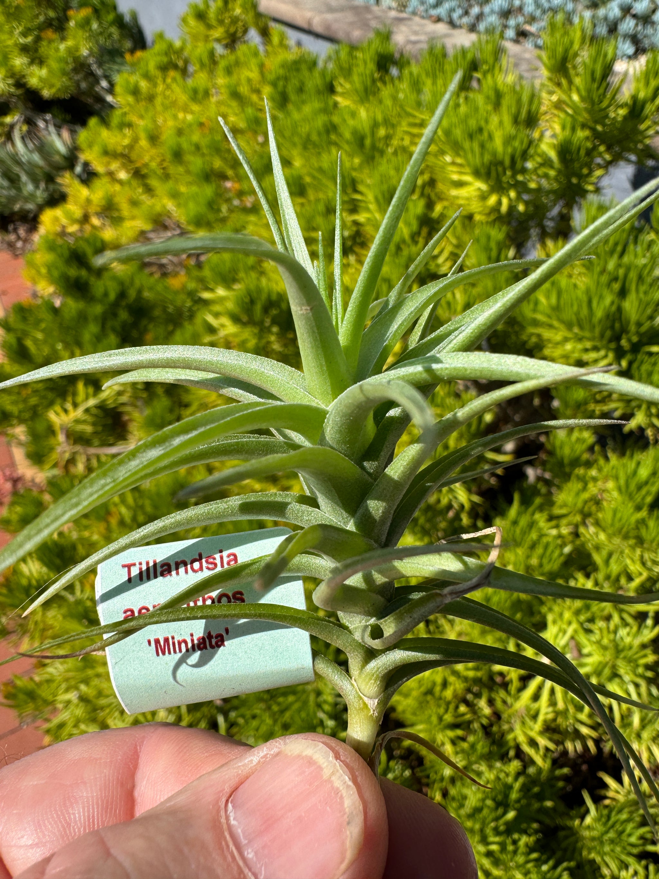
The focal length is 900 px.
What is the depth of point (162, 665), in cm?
11.2
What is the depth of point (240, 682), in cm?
11.3
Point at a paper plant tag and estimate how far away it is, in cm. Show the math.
Location: (198, 641)
Opposite edges: (99, 614), (308, 637)
Size in the image = sqrt((308 - 99)**2 + (637 - 614)**2) = 210 px
True size ~ 2.6 cm
Depth = focal length * true size / size in the image = 900 * 2.6 / 210 = 11.1 cm
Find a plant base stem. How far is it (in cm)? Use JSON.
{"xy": [362, 730], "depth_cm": 11.1}
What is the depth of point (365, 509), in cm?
9.6
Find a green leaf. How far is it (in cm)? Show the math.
Location: (219, 612)
Opposite edges: (0, 662), (366, 649)
Size in the image = sqrt((366 - 0)**2 + (662 - 649)**2) = 366 px
True size ~ 4.1 cm
Depth = focal length * true size / size in the image = 900 * 4.1 / 366 = 10.1 cm
